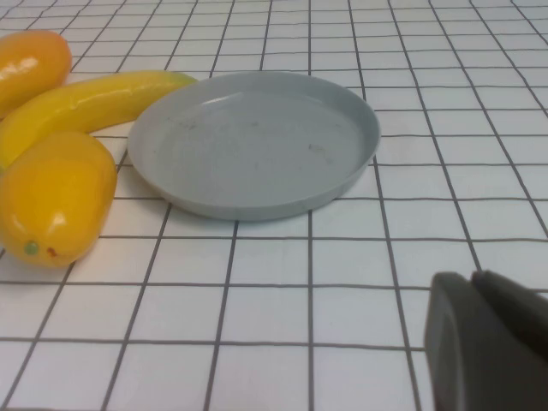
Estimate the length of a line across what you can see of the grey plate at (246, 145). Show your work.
Physical size ≈ 18.8 cm
Opposite edges: (128, 145), (377, 145)
Apparent size = 377 − 128 = 249 px
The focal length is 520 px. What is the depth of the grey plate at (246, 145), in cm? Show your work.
Distance from the camera = focal length × physical size / apparent size = 520 × 18.8 / 249 = 39.3 cm
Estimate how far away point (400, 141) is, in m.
0.415
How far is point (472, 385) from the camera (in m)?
0.071
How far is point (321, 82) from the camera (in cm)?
46.7
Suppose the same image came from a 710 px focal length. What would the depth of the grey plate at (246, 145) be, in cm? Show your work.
Distance from the camera = focal length × physical size / apparent size = 710 × 18.8 / 249 = 53.6 cm
